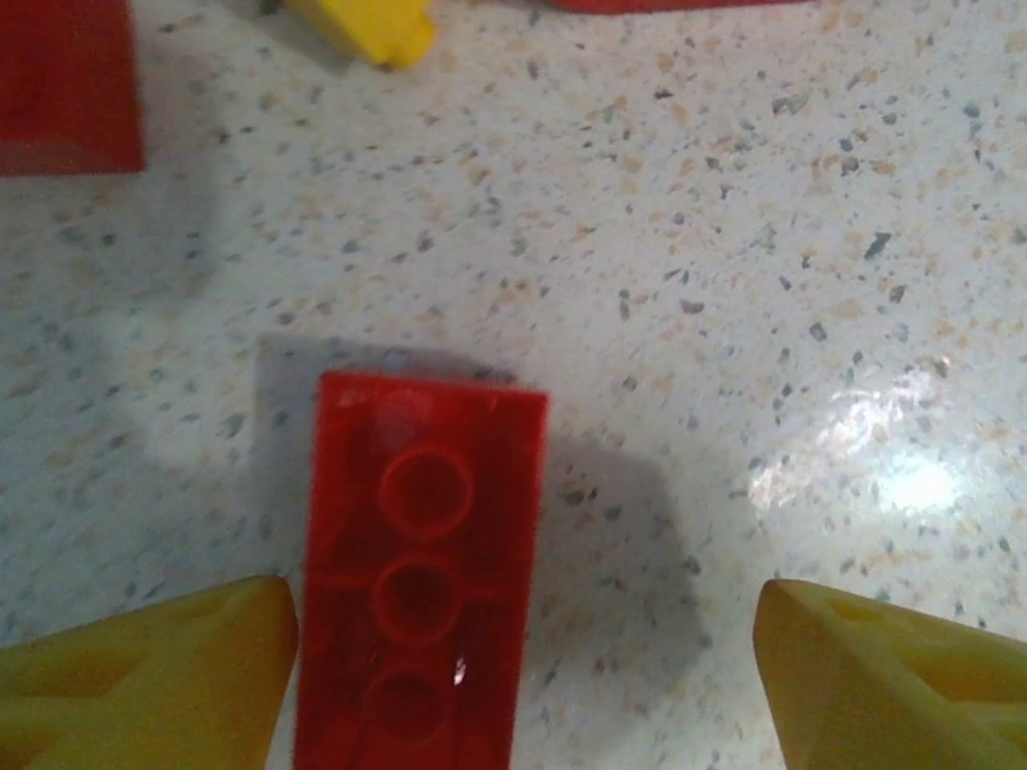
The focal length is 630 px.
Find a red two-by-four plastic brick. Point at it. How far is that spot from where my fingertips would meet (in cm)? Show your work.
Where the fingertips would meet: pixel (522, 613), depth ≈ 9.3 cm
Red two-by-four plastic brick: pixel (426, 466), depth ≈ 8.9 cm
Ahead = object depth - fingertip depth = 8.9 - 9.3 = -0.4 cm
Right of the fingertips ≈ -1.4 cm
Down from the fingertips ≈ -2.3 cm
Distance = √(ahead² + right² + down²) = √((-0.4)² + (-1.4)² + (-2.3)²) = 2.7 cm
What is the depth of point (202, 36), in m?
0.102
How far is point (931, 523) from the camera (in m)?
0.111
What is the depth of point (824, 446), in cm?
11.0
